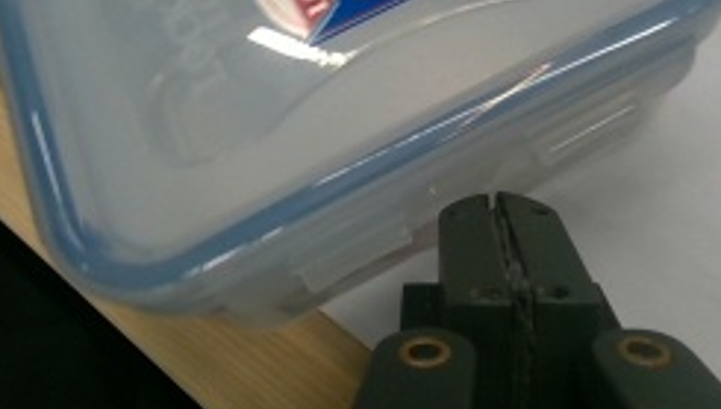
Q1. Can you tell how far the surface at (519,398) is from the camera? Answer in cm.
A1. about 7.6 centimetres

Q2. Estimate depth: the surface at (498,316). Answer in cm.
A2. about 7.7 centimetres

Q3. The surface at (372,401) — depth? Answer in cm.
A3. about 6.4 centimetres

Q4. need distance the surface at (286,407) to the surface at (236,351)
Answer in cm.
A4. about 2.2 centimetres

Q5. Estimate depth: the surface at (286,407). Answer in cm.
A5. about 14.5 centimetres

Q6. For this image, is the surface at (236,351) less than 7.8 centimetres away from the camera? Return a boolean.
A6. false

